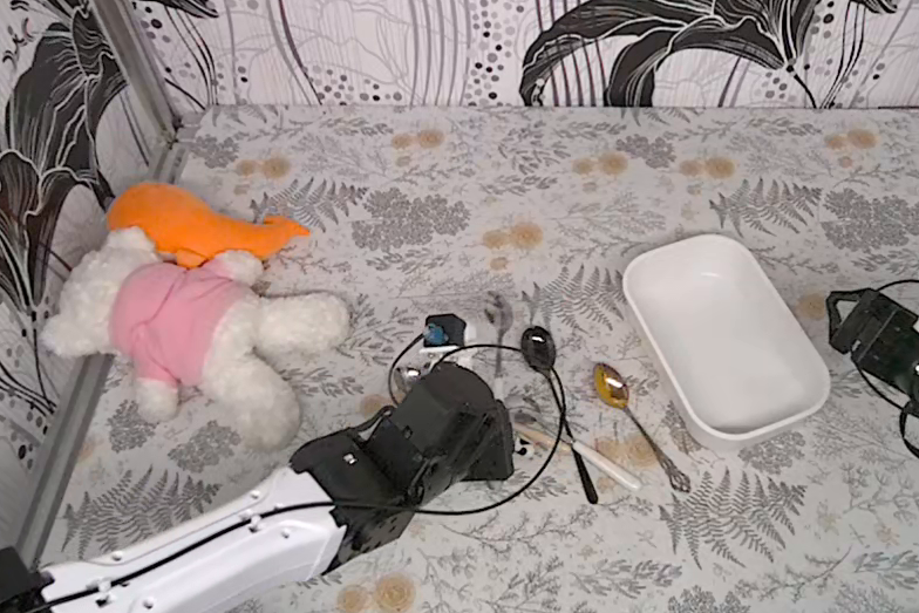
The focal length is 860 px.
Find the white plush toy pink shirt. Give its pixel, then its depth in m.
(174, 293), 0.936 m
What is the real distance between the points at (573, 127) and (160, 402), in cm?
64.3
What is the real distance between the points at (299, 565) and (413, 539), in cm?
32.7
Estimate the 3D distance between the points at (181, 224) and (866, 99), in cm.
96.2
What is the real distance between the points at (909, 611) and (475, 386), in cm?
49.4
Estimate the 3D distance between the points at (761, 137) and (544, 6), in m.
0.360
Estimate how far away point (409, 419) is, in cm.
64.2
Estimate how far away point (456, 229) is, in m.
1.114
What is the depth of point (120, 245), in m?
0.987
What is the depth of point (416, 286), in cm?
106.1
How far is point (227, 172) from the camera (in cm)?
117.8
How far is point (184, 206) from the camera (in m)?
1.039
